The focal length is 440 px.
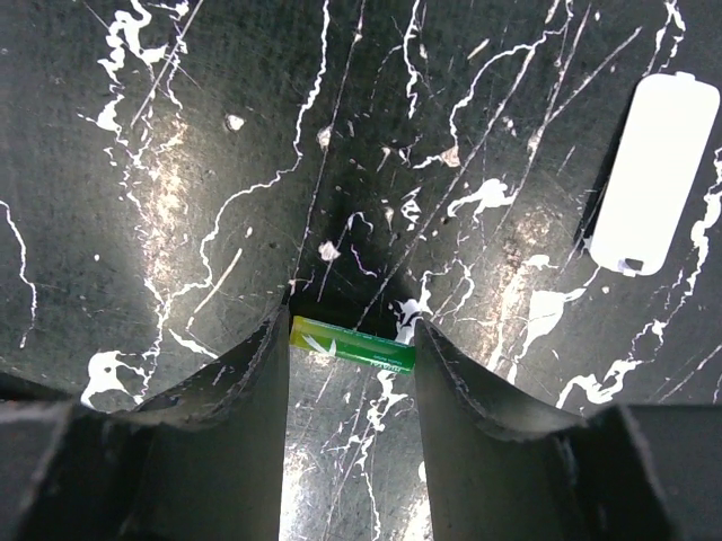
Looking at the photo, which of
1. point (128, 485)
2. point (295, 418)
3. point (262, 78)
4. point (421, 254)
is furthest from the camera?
point (421, 254)

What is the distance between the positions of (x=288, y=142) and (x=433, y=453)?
0.317ft

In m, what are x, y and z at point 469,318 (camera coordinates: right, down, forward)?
(0.037, 0.015, 0.158)

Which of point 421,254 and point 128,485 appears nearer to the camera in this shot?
point 128,485

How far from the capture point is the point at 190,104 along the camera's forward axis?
12.9cm

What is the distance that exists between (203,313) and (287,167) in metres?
0.058

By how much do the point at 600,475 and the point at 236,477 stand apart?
4.7 centimetres

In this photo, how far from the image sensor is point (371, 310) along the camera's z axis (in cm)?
15.4

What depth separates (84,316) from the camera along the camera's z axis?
0.488 feet

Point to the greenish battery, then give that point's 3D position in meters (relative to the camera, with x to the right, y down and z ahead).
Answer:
(352, 345), at (-0.004, 0.024, 0.150)

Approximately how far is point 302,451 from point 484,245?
104 mm

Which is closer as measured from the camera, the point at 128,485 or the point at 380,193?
the point at 128,485

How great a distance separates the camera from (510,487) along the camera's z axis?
2.19 inches

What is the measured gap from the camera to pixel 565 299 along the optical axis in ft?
0.516

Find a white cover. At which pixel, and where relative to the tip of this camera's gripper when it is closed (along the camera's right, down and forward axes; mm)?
(654,169), offset (94, -53, -10)

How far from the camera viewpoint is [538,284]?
15.5 centimetres

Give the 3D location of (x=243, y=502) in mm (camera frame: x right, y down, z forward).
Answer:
(-18, 33, 64)

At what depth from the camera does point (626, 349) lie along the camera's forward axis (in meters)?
0.166

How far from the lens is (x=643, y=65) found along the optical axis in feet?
0.436
